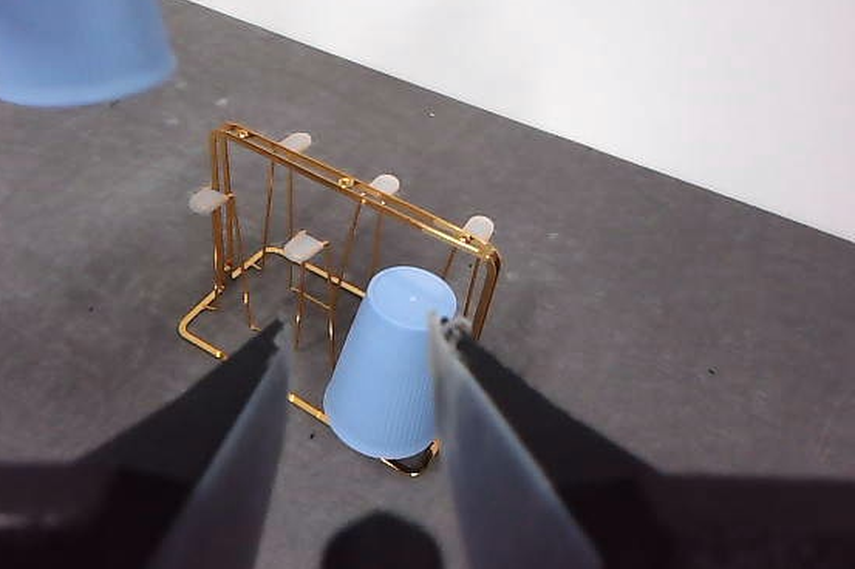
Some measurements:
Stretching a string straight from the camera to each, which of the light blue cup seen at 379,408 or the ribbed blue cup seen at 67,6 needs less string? the ribbed blue cup
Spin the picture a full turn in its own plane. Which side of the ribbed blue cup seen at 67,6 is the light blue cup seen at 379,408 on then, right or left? right
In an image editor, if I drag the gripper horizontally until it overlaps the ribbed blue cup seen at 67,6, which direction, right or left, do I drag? left
